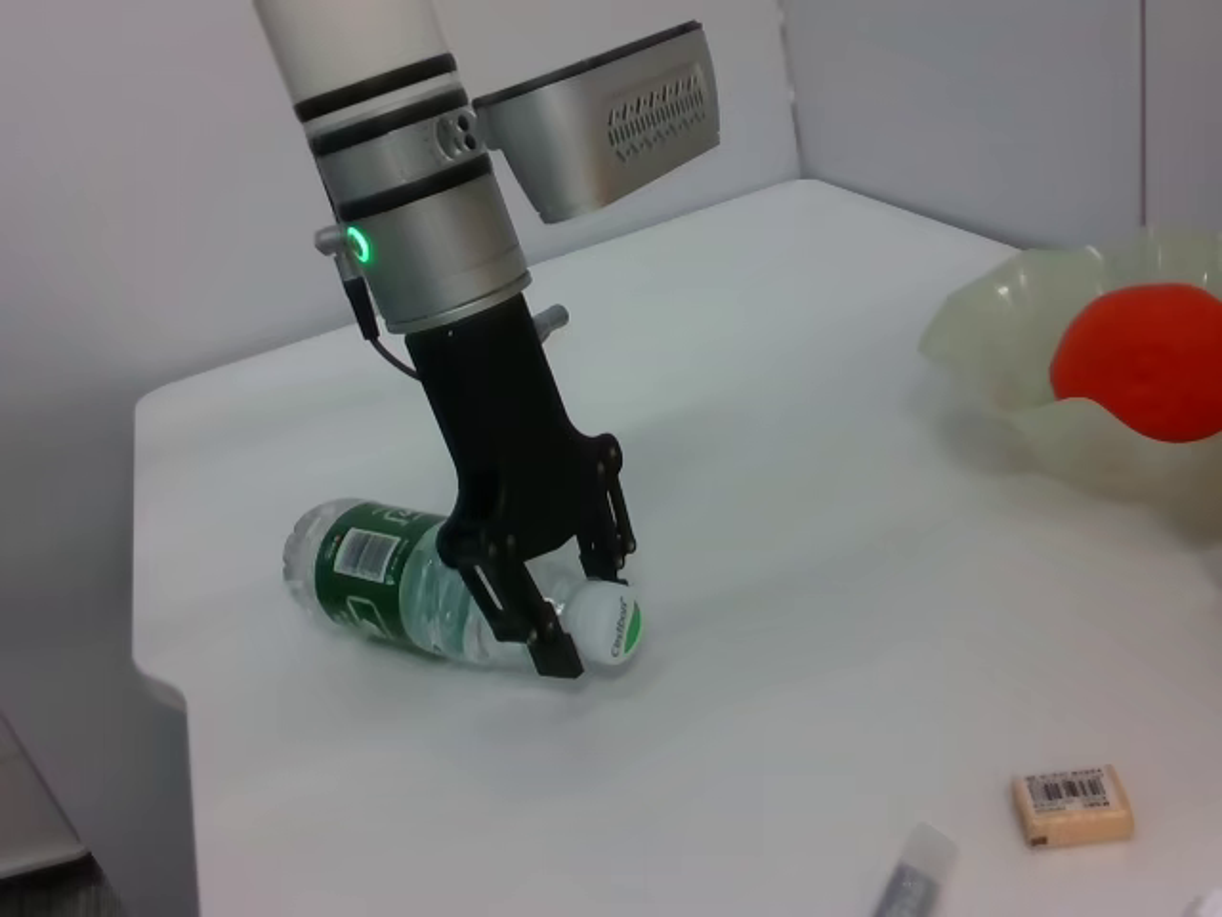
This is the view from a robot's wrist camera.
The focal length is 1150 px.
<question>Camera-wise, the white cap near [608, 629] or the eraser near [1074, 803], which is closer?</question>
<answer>The eraser is closer to the camera.</answer>
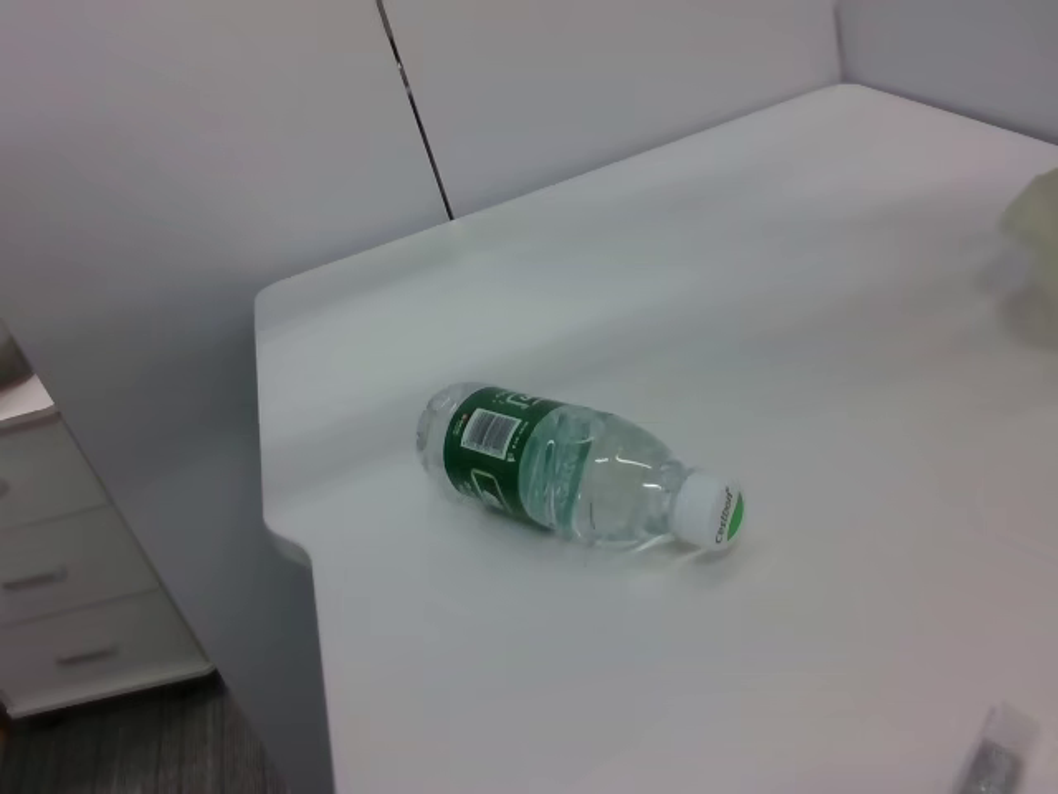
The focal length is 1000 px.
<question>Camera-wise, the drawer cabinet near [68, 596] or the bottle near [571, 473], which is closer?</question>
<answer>The bottle is closer to the camera.</answer>
